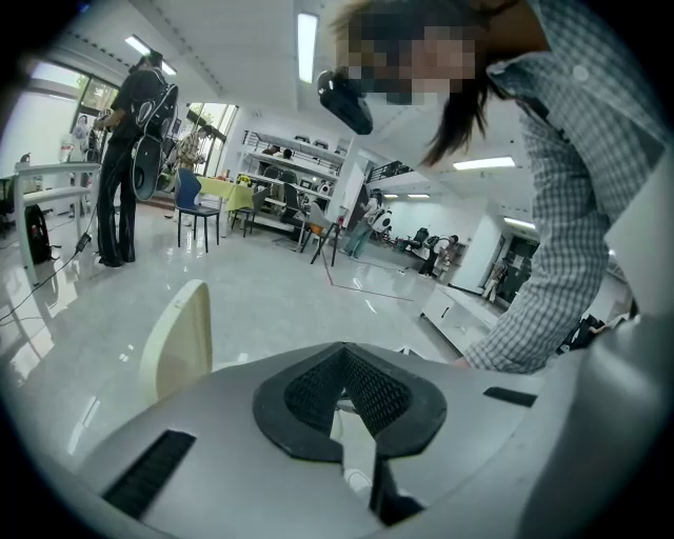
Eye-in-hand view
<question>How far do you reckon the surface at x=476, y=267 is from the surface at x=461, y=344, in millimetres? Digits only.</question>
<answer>4101</answer>
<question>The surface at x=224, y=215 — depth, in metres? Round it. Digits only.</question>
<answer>1.84</answer>
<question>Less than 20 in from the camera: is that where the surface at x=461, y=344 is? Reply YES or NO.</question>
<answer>NO</answer>
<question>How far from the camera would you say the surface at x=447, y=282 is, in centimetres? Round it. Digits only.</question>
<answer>406</answer>
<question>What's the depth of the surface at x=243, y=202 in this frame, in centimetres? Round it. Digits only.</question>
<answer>207</answer>
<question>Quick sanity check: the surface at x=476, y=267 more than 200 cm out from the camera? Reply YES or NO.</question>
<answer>YES</answer>
